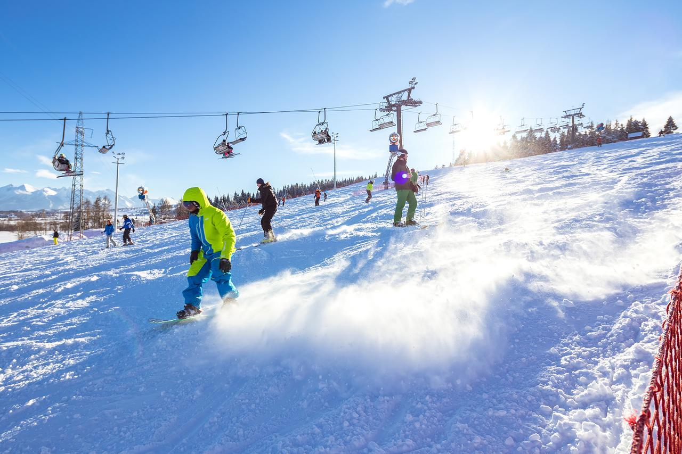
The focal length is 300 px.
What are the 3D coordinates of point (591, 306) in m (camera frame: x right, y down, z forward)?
(2.47, 0.79, 2.94)

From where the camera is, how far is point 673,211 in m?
5.07

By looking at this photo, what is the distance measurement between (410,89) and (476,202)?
1863cm

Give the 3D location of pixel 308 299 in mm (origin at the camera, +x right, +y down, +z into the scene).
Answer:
(-428, 968, 3953)

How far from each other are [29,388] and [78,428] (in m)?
1.04

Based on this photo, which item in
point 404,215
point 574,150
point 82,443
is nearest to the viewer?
point 82,443

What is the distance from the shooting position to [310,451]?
1915 millimetres

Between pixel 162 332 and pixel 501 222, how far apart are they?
695 centimetres

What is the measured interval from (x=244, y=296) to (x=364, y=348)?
260 cm

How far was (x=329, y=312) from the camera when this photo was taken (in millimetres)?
3494

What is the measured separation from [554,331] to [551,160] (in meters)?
24.8

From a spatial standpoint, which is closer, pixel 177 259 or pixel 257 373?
pixel 257 373

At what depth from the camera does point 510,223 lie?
6672 millimetres

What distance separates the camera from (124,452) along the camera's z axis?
2.06m

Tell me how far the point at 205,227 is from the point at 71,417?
2.19 meters

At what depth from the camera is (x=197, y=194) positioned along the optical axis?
3967mm

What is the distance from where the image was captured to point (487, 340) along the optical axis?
2715mm

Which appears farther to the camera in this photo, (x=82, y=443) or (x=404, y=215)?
(x=404, y=215)

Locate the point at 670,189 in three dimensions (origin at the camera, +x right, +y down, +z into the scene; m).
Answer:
(7.01, -0.79, 6.35)

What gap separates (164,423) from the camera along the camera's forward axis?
89.2 inches

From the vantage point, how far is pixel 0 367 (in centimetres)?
315

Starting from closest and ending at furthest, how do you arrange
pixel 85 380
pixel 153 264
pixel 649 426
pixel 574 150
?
pixel 649 426, pixel 85 380, pixel 153 264, pixel 574 150

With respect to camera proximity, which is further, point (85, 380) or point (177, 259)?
point (177, 259)
